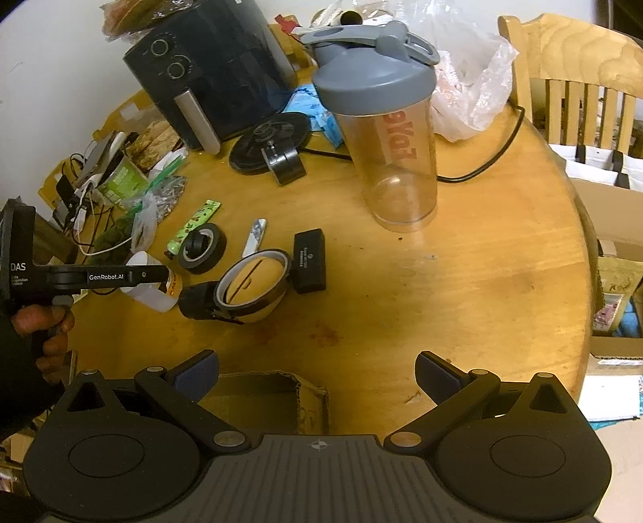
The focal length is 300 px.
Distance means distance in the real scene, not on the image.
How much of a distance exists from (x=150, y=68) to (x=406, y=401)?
605mm

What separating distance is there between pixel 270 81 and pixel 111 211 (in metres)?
0.502

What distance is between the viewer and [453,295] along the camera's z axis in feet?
0.829

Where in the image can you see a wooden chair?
(571,68)

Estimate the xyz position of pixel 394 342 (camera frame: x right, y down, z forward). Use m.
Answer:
(0.067, 0.053, 0.253)

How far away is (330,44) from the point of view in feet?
0.521

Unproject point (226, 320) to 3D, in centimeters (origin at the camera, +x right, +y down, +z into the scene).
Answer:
(-9.3, 4.0, 29.9)

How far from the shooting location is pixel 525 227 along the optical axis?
0.832 feet

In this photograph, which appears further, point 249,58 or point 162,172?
point 162,172

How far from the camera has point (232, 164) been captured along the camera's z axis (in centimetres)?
45.7

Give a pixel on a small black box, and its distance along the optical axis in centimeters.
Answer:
[308, 260], 30.8 centimeters

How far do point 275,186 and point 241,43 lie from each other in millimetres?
279

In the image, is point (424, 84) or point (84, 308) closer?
point (424, 84)

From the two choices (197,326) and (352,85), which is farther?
(197,326)

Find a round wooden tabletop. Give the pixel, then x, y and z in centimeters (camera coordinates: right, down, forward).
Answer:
(482, 282), at (15.1, 0.1, 24.8)

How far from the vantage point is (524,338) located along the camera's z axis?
0.211 m

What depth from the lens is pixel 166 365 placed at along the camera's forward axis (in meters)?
0.331

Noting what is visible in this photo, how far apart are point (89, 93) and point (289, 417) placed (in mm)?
1182

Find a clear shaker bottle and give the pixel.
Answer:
[386,133]

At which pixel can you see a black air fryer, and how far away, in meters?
[205,77], 0.403 meters

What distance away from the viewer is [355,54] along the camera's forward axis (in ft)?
0.516

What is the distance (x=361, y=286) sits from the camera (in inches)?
11.41
